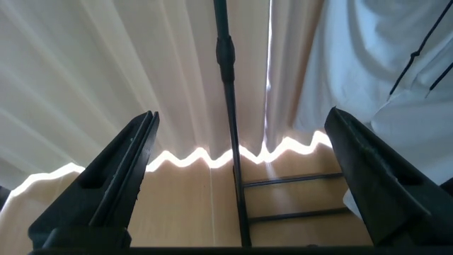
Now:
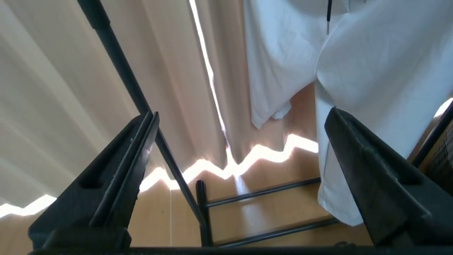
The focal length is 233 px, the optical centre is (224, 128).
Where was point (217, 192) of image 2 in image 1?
[251, 174]
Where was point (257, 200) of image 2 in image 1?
[284, 185]
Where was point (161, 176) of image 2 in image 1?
[202, 155]
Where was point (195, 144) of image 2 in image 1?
[240, 136]
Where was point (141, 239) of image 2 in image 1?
[188, 208]
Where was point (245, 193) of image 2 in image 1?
[275, 178]
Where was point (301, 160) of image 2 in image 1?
[323, 155]
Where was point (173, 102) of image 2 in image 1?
[234, 105]
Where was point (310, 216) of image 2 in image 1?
[327, 202]
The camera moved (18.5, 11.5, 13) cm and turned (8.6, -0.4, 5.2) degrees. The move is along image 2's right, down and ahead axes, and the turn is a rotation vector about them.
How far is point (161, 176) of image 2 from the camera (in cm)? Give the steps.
In image 1: (202, 155)
Lens distortion: small
Without the rotation = (202, 155) rotated by (-8.6, 0.4, -5.2) degrees = (207, 193)
Parallax in x = 207 − 161 = 46 px
Pixels from centre = 207 − 224 = -17 px
Depth = (focal length × move right − pixels from centre × move ahead) / parallax = (233 × 18.5 − (-17) × 13) / 46 = (4310.5 − (-221)) / 46 = 4531.5 / 46 = 98.5 cm
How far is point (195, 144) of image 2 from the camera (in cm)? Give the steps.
In image 1: (240, 136)
Lens distortion: small
Without the rotation = (240, 136) rotated by (-8.6, 0.4, -5.2) degrees = (244, 170)
Parallax in x = 244 − 195 = 49 px
Pixels from centre = 244 − 224 = 20 px
Depth = (focal length × move right − pixels from centre × move ahead) / parallax = (233 × 18.5 − 20 × 13) / 49 = (4310.5 − 260) / 49 = 4050.5 / 49 = 82.7 cm
